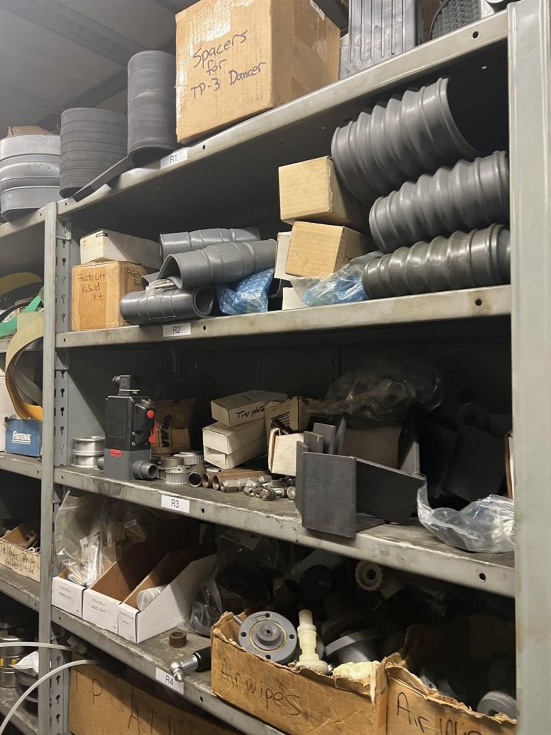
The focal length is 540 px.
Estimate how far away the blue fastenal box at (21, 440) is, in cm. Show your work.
Endpoints: (23, 419), (23, 456)
Actual span ≈ 12.4 cm
Span in pixels = 456 − 419 = 37 px
Depth = focal length × actual span / span in pixels = 540 × 12.4 / 37 = 181.0 cm
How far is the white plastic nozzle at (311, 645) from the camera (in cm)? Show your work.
Endpoints: (302, 610), (324, 674)
Actual span ≈ 12.9 cm
Span in pixels = √((324 − 302)² + (674 − 610)²) = 68 px
Depth = focal length × actual span / span in pixels = 540 × 12.9 / 68 = 102.4 cm
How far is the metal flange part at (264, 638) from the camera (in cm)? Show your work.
Endpoints: (237, 637), (297, 637)
Actual span ≈ 11.5 cm
Span in pixels = 297 − 237 = 60 px
Depth = focal length × actual span / span in pixels = 540 × 11.5 / 60 = 103.5 cm
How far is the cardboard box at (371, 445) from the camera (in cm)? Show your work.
Endpoints: (342, 448), (398, 448)
Actual span ≈ 10.9 cm
Span in pixels = 398 − 342 = 56 px
Depth = focal length × actual span / span in pixels = 540 × 10.9 / 56 = 105.1 cm
